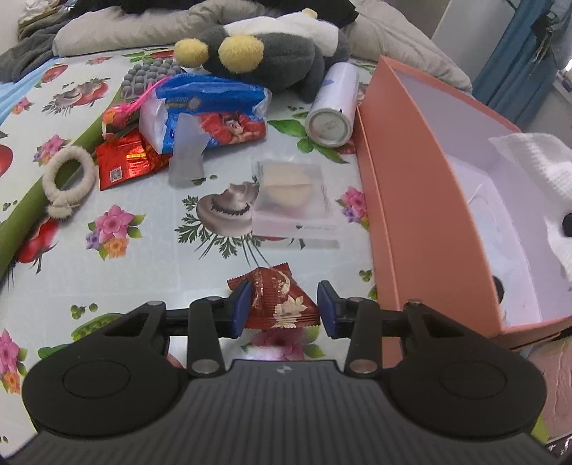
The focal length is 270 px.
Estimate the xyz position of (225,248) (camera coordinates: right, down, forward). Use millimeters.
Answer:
(-50, 20, 223)

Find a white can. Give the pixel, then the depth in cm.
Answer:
[334, 107], 29.1 cm

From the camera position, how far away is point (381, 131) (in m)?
0.267

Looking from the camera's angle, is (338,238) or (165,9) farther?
(165,9)

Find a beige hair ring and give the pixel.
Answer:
(68, 179)

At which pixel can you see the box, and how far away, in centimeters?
(411,186), 19.8 centimeters

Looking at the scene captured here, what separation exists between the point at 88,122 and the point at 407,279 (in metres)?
0.411

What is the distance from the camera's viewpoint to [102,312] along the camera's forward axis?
0.541 ft

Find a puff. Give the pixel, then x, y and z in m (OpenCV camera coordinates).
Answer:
[289,193], at (0.004, -0.030, 0.257)

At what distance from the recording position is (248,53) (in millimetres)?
255

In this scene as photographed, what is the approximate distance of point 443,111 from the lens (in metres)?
0.329

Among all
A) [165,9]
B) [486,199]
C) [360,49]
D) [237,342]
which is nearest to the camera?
[237,342]

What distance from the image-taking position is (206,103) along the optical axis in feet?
0.884

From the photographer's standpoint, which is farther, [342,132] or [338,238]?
[342,132]

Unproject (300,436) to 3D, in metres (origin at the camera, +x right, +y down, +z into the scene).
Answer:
(0.003, 0.040, 0.038)

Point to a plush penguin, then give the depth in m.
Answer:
(271, 46), 0.268 m

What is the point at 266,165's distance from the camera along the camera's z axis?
0.887 ft

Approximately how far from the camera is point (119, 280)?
0.183 meters

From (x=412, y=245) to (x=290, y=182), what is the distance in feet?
0.436

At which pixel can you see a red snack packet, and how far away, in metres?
(280,304), 0.138 metres

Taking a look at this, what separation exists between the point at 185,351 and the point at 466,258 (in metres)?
0.191

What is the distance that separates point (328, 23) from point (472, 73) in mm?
2214

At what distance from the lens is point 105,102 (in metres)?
0.298
